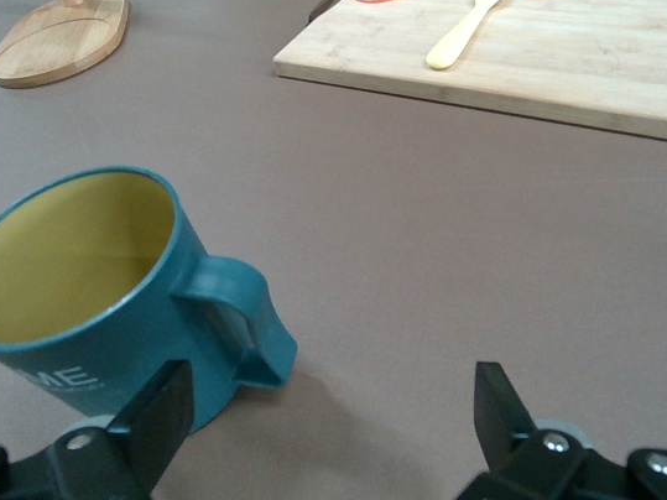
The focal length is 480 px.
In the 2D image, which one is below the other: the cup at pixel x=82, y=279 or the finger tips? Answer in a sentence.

The finger tips appear below the cup at pixel x=82, y=279 in the 2D image.

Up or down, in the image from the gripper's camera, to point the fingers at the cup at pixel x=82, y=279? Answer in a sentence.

I'd say up.

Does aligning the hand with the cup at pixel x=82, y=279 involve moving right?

no

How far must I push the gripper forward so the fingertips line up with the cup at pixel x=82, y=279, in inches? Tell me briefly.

Estimated 2.3in.

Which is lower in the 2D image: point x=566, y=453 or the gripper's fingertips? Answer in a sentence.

Point x=566, y=453 is lower in the 2D image.

